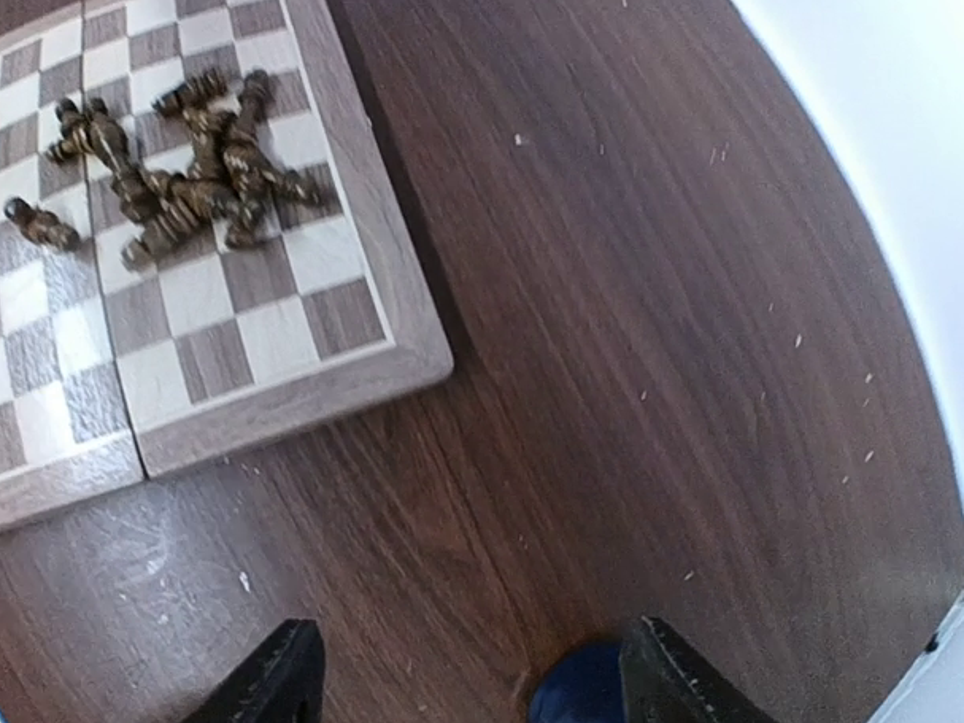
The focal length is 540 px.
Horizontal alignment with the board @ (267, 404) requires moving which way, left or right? left
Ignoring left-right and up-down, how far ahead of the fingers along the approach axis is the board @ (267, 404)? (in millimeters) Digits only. 126
